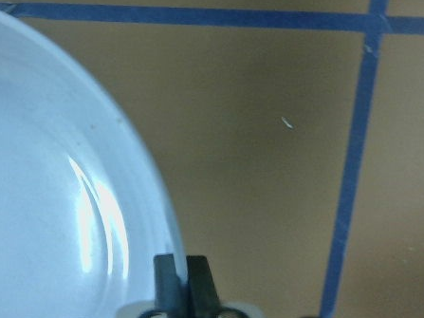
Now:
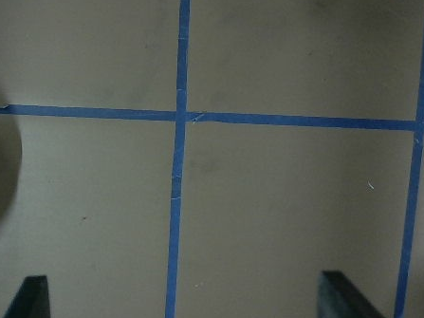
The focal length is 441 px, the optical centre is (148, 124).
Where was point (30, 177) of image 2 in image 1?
out of view
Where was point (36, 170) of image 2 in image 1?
out of view
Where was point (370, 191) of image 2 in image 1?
[285, 132]
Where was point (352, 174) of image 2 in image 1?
[256, 105]
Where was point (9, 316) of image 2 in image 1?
on the gripper
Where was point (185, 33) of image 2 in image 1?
out of view
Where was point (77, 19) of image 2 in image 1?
out of view
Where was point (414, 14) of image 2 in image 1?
out of view
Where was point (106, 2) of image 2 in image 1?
out of view
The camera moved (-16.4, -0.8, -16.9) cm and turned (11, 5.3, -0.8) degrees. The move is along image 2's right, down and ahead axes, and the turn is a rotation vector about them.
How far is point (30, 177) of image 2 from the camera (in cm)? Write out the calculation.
Same point in image 1: out of view, so can't triangulate
Depth ≈ 45.5 cm
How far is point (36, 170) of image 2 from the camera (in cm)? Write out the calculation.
Same point in image 1: out of view, so can't triangulate
Depth ≈ 45.4 cm
